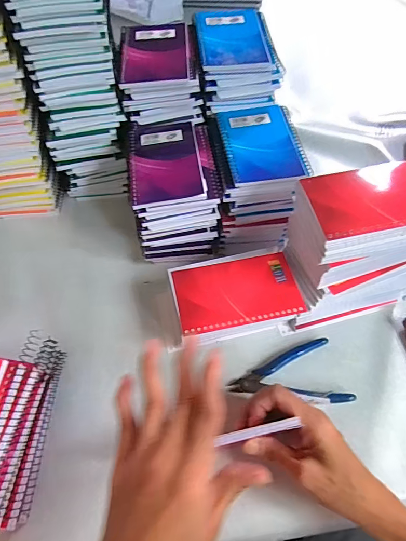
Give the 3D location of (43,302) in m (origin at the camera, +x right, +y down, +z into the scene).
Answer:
(-0.199, 0.040, 0.462)

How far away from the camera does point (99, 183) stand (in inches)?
21.19

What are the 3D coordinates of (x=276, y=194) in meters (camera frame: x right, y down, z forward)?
(0.081, -0.084, 0.410)

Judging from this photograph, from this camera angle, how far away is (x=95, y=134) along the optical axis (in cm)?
48.4

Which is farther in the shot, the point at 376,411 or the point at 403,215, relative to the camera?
the point at 376,411

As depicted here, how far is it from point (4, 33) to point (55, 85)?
6.5 cm

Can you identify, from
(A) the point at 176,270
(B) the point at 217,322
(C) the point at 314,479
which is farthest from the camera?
(A) the point at 176,270

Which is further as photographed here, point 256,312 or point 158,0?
point 158,0

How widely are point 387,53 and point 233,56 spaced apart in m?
0.545

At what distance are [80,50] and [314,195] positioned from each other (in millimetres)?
290

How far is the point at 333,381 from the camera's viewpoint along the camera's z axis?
0.399 metres

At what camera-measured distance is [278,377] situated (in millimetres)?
400

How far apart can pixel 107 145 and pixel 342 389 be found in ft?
1.375

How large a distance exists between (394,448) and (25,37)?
549mm

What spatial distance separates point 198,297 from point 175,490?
200 millimetres

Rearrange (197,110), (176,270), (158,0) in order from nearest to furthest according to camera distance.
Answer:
(176,270) < (197,110) < (158,0)

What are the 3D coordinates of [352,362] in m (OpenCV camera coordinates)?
(0.166, 0.102, 0.410)

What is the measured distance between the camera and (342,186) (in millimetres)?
360

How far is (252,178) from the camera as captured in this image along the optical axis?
41.2 centimetres

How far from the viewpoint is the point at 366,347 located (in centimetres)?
41.7

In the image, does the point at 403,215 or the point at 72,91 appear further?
the point at 72,91

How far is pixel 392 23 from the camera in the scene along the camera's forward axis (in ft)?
2.800

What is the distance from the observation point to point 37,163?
1.555 ft
